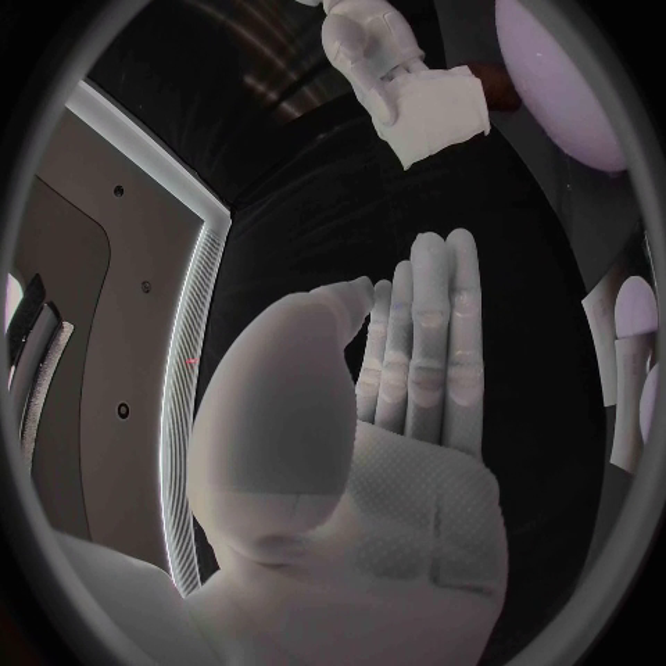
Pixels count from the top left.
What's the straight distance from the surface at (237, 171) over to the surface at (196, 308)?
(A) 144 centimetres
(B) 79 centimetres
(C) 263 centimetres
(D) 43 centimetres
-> B
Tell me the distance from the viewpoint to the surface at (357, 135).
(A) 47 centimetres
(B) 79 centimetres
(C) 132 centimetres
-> B
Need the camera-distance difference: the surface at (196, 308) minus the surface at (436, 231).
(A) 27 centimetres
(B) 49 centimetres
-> B
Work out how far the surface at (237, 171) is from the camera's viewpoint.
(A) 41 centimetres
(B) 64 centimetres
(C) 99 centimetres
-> C
